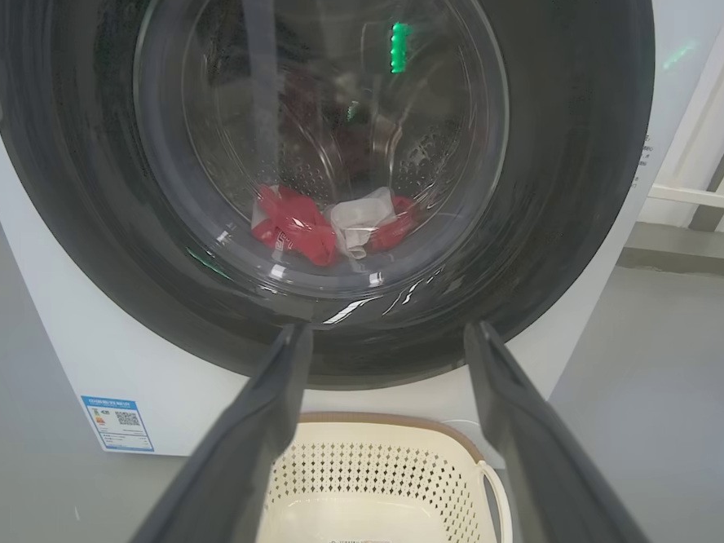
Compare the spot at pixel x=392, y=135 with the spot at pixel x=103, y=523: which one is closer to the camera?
The spot at pixel x=392, y=135.

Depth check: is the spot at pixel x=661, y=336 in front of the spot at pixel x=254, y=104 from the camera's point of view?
No.

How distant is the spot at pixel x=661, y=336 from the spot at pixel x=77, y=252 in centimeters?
~118.8 centimeters.

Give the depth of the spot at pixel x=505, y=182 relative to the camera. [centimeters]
~33.1 centimeters.

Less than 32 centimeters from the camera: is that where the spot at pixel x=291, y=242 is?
No.

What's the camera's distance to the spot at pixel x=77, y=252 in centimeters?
~35.5 centimeters.

